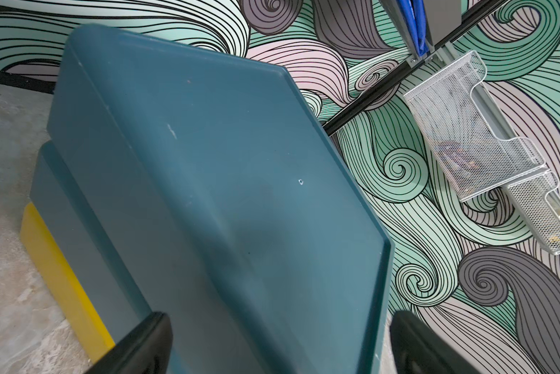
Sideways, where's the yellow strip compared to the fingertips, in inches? 7.5 inches to the left.
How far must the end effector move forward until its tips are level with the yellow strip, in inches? 3.4 inches.
